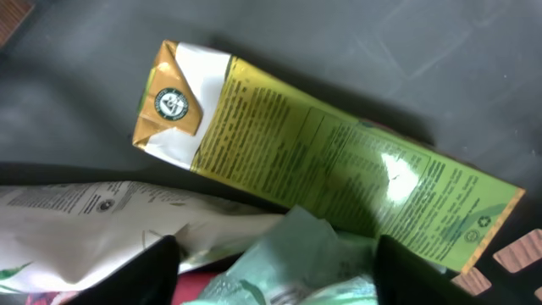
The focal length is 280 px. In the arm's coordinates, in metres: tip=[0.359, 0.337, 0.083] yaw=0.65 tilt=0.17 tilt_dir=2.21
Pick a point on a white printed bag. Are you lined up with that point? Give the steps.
White printed bag: pixel (85, 215)
Spot straight below the gripper: (269, 250)
Gap right in the image ≈ -0.084 m
Gap up in the image ≈ -0.004 m
Image right, in the arm's axes = (cos(yaw), sin(yaw)) = (cos(0.65), sin(0.65)) = (0.796, 0.605)
Image up, in the arm's axes = (-sin(yaw), cos(yaw)) = (-0.605, 0.796)
Move = gap right · image right + gap up · image up = -0.084 · (0.796, 0.605) + (-0.004) · (-0.605, 0.796) = (-0.064, -0.054) m
Goal = tip + move = (0.359, 0.337) + (-0.064, -0.054) = (0.295, 0.283) m
Length of the move = √((-0.064)² + (-0.054)²) = 0.084 m
Lined up (within 0.02 m)? 0.084 ≥ 0.02, so no
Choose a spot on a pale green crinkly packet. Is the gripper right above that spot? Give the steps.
Pale green crinkly packet: pixel (313, 249)
Spot straight below the gripper: (269, 250)
Gap right in the image ≈ 0.013 m
Gap up in the image ≈ 0.006 m
Image right, in the arm's axes = (cos(yaw), sin(yaw)) = (cos(0.65), sin(0.65)) = (0.796, 0.605)
Image up, in the arm's axes = (-sin(yaw), cos(yaw)) = (-0.605, 0.796)
Move = gap right · image right + gap up · image up = 0.013 · (0.796, 0.605) + 0.006 · (-0.605, 0.796) = (0.007, 0.013) m
Goal = tip + move = (0.359, 0.337) + (0.007, 0.013) = (0.366, 0.350) m
Length of the move = √(0.007² + 0.013²) = 0.015 m
Lined up (within 0.02 m)? 0.015 < 0.02, so yes
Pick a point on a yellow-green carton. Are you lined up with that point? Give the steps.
Yellow-green carton: pixel (340, 161)
Spot straight below the gripper: (269, 250)
Gap right in the image ≈ 0.026 m
Gap up in the image ≈ 0.027 m
Image right, in the arm's axes = (cos(yaw), sin(yaw)) = (cos(0.65), sin(0.65)) = (0.796, 0.605)
Image up, in the arm's axes = (-sin(yaw), cos(yaw)) = (-0.605, 0.796)
Move = gap right · image right + gap up · image up = 0.026 · (0.796, 0.605) + 0.027 · (-0.605, 0.796) = (0.004, 0.037) m
Goal = tip + move = (0.359, 0.337) + (0.004, 0.037) = (0.363, 0.374) m
Length of the move = √(0.004² + 0.037²) = 0.037 m
Lined up (within 0.02 m)? 0.037 ≥ 0.02, so no
